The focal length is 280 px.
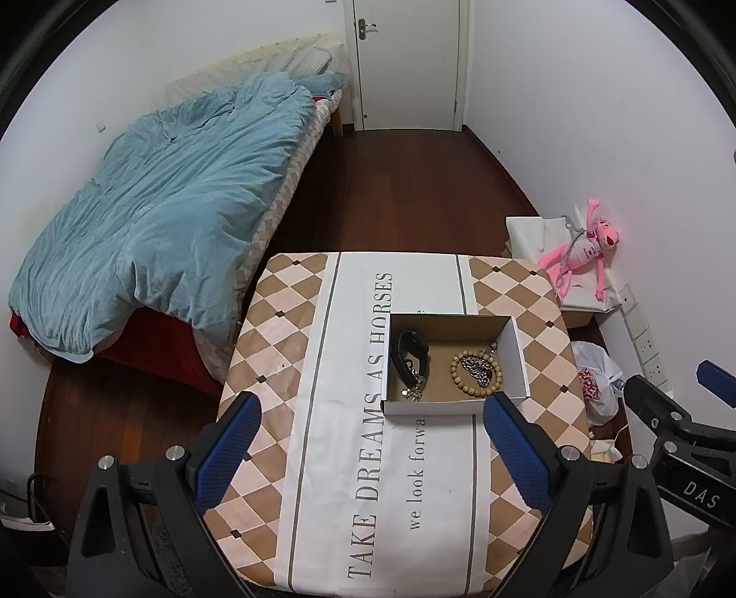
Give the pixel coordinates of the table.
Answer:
[295, 331]

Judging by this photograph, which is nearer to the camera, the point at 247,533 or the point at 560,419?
the point at 247,533

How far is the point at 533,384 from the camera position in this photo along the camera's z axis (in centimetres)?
36.6

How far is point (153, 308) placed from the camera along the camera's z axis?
15.50 inches

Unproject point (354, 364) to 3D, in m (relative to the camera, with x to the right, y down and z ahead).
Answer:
(-0.021, 0.075, 0.406)

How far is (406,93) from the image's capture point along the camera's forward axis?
1.756m

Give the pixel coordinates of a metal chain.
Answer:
(416,382)

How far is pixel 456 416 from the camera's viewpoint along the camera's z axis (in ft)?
1.157

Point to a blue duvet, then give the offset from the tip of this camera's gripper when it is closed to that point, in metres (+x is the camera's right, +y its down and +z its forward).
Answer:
(161, 216), offset (-0.387, -0.214, 0.268)

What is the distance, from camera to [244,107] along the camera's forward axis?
1.103 meters

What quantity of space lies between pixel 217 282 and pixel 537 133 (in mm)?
1483

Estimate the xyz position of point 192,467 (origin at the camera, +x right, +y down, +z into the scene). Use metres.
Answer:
(-0.051, 0.045, 0.061)

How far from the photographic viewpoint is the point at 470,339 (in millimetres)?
407

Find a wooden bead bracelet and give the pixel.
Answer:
(476,375)

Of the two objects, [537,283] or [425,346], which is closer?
[425,346]

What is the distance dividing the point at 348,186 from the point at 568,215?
115.5 centimetres

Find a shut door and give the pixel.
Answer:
[407, 65]

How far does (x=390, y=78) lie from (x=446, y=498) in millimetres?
2477

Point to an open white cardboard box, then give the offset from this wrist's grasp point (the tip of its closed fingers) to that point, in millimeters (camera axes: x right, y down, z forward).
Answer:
[453,407], offset (101, 79, 184)

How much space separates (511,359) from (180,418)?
100.4 cm

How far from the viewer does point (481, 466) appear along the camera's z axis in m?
0.309

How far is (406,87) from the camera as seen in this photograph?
67.38 inches

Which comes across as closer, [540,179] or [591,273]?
[591,273]
